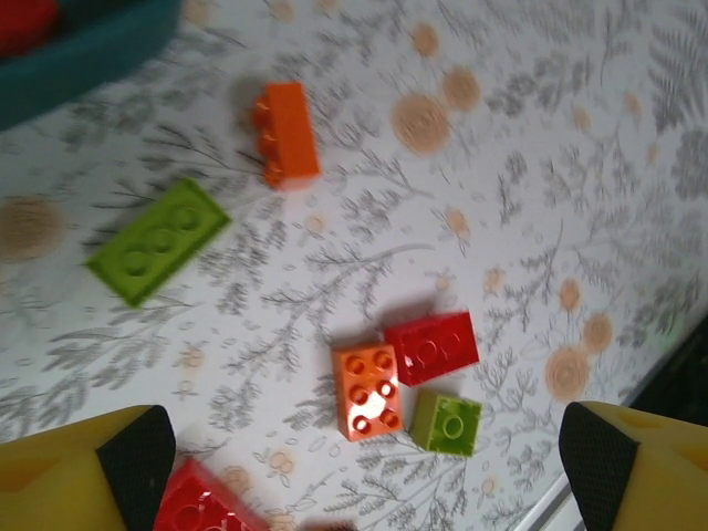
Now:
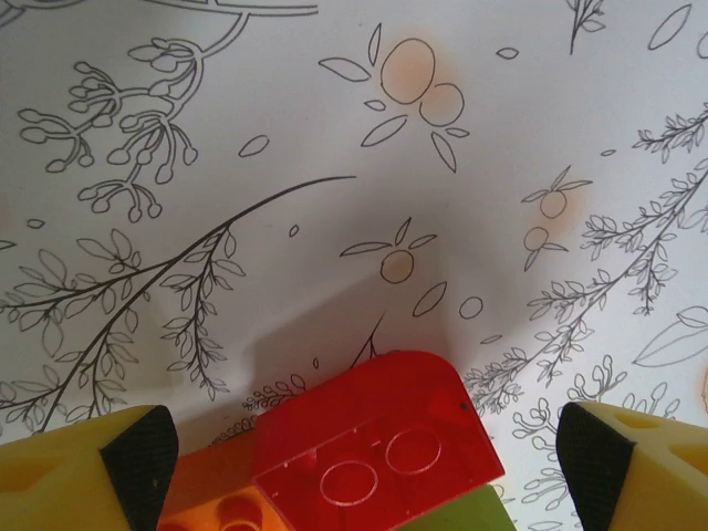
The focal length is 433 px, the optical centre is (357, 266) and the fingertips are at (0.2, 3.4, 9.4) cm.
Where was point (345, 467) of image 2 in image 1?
[426, 344]
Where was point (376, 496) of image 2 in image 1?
[434, 359]
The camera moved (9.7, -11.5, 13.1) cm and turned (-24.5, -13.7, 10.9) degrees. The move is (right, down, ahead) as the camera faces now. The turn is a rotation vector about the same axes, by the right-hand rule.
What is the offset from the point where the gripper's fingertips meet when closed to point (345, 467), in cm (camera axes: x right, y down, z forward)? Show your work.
In image 1: (426, 344)
Lens distortion: small
With the camera's turn undone = (426, 344) rotated by (24.5, 13.7, -10.9) degrees = (539, 128)
Parallax in y = 128 - 467 = -339 px
Pixels from centre = 128 - 266 = -138 px
Depth = (focal length * move down - pixels from centre * move ahead) / parallax = (433 * (-11.5) - (-138) * 13.1) / (-339) = (-4979.5 - (-1807.8)) / (-339) = -3171.7 / (-339) = 9.4 cm
Right of the camera = (x - centre x) * depth / focal length = (345 - 357) * 9.4 / 433 = -0.3 cm
Down from the camera = (y - centre y) * depth / focal length = (467 - 266) * 9.4 / 433 = 4.4 cm
From the fingertips = (right, down, depth) - fingertips = (-0.3, 4.4, 9.4) - (0.2, 3.4, 9.4) = (-0.5, 1.0, 0.0) cm
If I closed now, would that point be between the fingertips? yes
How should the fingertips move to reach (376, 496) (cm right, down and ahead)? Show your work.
In image 1: (434, 359)
Lens distortion: small
With the camera's turn undone = (434, 359) rotated by (24.5, 13.7, -10.9) degrees = (549, 142)
Parallax in y = 142 - 496 = -354 px
Pixels from centre = 142 - 266 = -124 px
Depth = (focal length * move down - pixels from centre * move ahead) / parallax = (433 * (-11.5) - (-124) * 13.1) / (-354) = (-4979.5 - (-1624.4)) / (-354) = -3355.1 / (-354) = 9.5 cm
Right of the camera = (x - centre x) * depth / focal length = (376 - 357) * 9.5 / 433 = 0.4 cm
Down from the camera = (y - centre y) * depth / focal length = (496 - 266) * 9.5 / 433 = 5.0 cm
From the fingertips = (right, down, depth) - fingertips = (0.4, 5.0, 9.5) - (0.2, 3.4, 9.4) = (0.2, 1.6, 0.1) cm
If I closed now, would that point be between the fingertips? maybe
